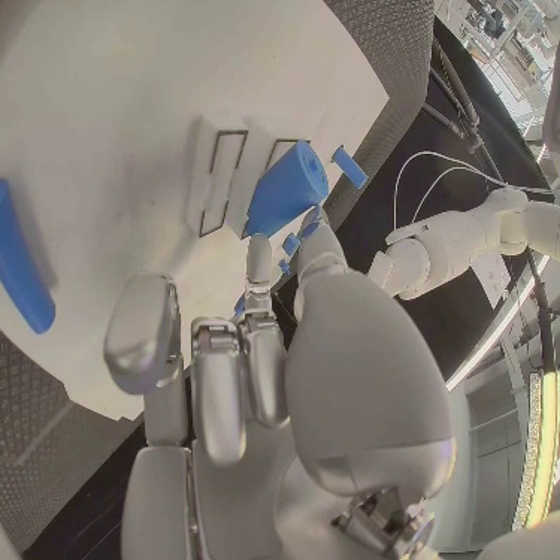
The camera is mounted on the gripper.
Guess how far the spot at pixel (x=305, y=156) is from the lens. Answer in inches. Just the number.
4.3

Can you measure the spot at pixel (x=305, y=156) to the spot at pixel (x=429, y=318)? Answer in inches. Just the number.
44.2

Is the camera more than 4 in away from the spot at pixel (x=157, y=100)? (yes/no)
No.

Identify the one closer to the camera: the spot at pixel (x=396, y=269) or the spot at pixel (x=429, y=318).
spot at pixel (x=396, y=269)

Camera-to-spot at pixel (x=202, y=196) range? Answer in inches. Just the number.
3.8

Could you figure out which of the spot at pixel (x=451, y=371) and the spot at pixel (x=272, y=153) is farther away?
spot at pixel (x=451, y=371)

